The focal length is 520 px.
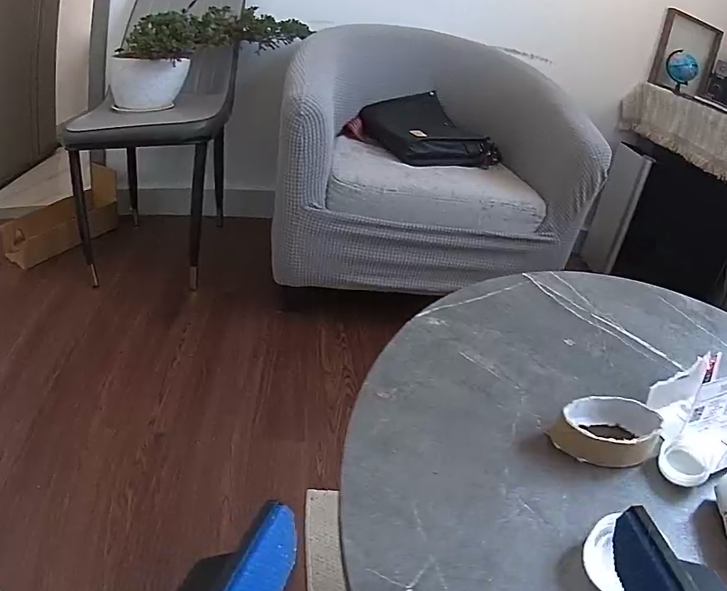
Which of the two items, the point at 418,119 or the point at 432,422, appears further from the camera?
the point at 418,119

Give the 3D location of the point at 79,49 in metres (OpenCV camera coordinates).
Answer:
(-1.586, -1.379, 2.264)

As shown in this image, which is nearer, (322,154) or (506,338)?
(506,338)

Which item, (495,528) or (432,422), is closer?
(495,528)

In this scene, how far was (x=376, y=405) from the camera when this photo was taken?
24.7 cm

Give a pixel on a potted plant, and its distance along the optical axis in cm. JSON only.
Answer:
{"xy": [164, 73], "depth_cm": 112.4}

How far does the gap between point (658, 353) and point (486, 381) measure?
15.0cm

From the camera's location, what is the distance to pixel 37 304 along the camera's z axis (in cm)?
117.7

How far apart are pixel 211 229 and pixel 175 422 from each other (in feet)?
2.766

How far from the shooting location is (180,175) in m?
1.608

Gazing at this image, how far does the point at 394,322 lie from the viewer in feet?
4.116

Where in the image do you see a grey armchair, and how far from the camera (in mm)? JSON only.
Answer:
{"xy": [431, 173], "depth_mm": 1110}

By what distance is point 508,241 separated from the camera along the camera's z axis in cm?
109.6

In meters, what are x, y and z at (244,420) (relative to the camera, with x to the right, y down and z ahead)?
(-0.227, 0.225, 0.926)

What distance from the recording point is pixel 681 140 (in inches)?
49.31

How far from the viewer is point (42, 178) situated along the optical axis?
200.0 cm

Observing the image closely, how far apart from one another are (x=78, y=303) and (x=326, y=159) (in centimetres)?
75.0

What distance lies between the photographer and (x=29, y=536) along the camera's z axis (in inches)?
25.25

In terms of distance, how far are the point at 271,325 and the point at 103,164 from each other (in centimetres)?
95.4
